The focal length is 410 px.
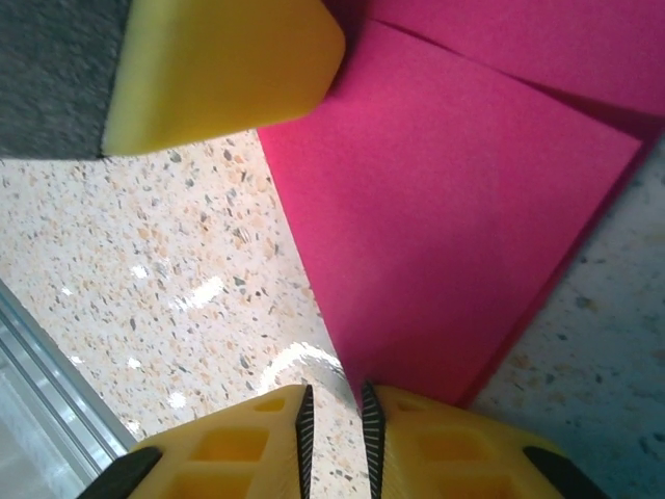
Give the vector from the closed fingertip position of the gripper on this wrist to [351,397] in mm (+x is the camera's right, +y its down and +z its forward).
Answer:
(3, 0, 5)

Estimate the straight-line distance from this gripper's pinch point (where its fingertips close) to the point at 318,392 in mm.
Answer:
12

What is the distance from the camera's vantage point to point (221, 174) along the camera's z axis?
0.335 ft

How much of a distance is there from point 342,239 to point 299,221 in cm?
1.2

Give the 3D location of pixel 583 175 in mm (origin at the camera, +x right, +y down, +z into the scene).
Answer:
(36, -11, 59)

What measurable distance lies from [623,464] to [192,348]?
11.5cm

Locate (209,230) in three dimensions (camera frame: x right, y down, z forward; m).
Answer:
(-0.034, -0.006, 0.111)

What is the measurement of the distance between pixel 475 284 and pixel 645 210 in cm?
2.7

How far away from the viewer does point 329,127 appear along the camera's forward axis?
8.0 centimetres

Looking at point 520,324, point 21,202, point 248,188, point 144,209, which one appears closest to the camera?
point 520,324

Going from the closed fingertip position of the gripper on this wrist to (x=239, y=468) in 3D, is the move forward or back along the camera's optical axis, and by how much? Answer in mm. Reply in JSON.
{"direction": "back", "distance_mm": 35}

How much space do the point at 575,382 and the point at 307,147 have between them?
0.07 m

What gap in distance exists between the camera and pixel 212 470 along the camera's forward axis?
2.29 inches

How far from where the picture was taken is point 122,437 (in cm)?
18.9

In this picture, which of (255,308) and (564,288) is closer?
(564,288)

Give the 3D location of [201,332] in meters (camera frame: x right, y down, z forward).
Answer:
(-0.042, 0.025, 0.127)

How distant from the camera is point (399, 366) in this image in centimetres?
8.7

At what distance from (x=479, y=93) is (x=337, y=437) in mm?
86

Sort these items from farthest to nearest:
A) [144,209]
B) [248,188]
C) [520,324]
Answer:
1. [144,209]
2. [248,188]
3. [520,324]

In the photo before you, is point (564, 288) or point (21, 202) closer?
point (564, 288)

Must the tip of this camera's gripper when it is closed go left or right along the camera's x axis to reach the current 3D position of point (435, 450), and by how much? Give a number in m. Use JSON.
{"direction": "right", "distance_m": 0.017}

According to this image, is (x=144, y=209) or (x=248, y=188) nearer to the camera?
(x=248, y=188)

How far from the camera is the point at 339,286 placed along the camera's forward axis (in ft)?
0.29

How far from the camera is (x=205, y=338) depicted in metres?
0.13

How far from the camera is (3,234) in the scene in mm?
204

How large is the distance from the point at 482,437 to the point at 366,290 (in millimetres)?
35

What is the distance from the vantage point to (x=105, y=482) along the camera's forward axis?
55 millimetres
